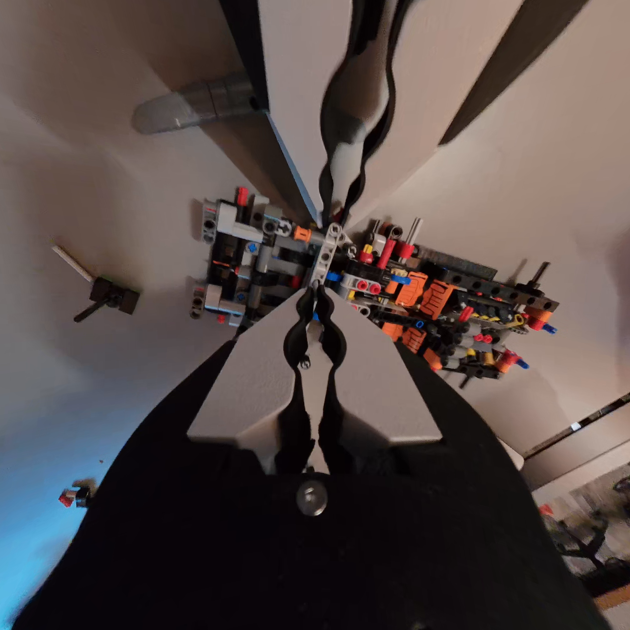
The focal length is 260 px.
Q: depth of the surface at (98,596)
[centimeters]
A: The depth is 3.8 centimeters.
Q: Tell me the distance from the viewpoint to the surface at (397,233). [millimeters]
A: The depth is 159 millimeters.
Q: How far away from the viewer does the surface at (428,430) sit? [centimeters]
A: The surface at (428,430) sits about 6.5 centimeters away.
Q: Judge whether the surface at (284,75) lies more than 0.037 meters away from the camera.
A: Yes
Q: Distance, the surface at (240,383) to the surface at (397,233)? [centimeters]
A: About 12.9 centimeters apart.
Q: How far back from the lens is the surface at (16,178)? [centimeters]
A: I'd say 13.4 centimeters.
